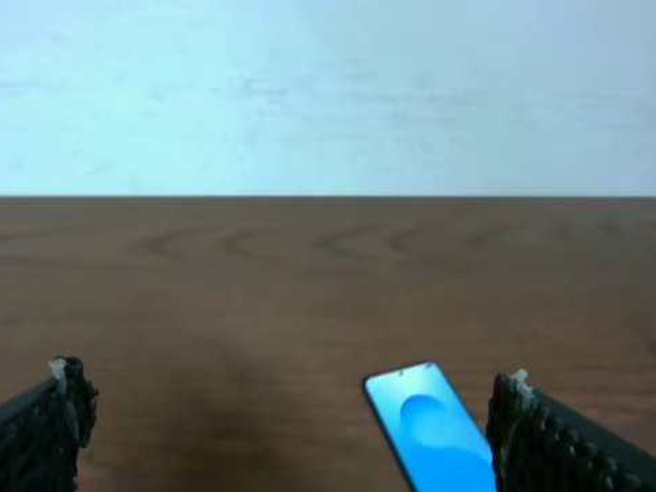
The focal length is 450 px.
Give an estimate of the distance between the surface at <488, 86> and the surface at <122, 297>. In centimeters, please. 48.9 cm
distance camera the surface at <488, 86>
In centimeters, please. 56.1 cm
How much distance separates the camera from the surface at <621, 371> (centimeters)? 45.0 cm
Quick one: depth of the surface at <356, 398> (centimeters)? 38.0 cm
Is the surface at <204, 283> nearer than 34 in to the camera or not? yes
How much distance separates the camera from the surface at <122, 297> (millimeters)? 424 mm
